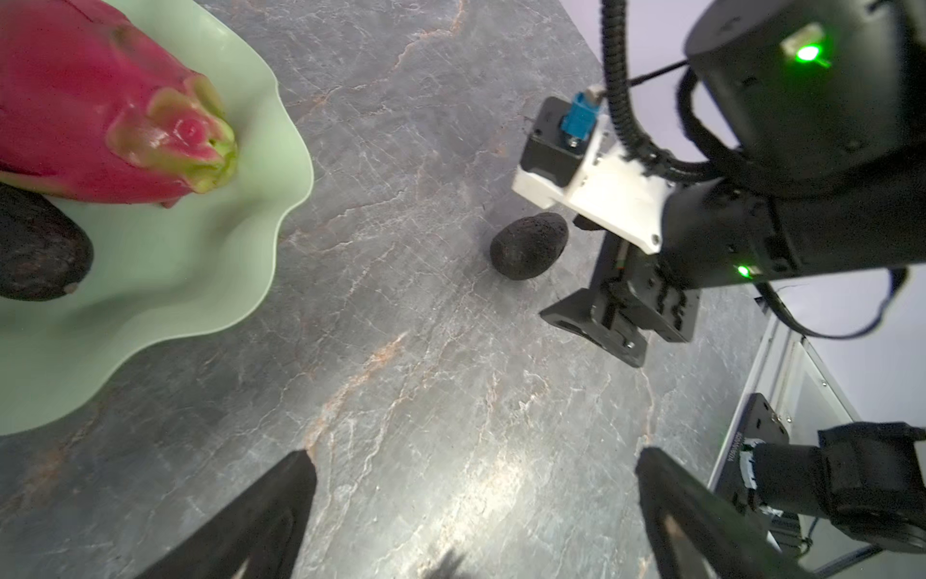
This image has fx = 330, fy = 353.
Would the dragon fruit at pixel <100, 109> be close enough for the gripper fingertips to reach if they can move at most 8 centimetres in a straight line? Answer yes or no.
no
In which direction, left or right, would the bowl at pixel <165, 280> need to slide to be horizontally centred in this wrist-camera image?
right
in the photo, does the bowl at pixel <165, 280> have to go down or up to get to the dragon fruit at pixel <100, 109>?
up
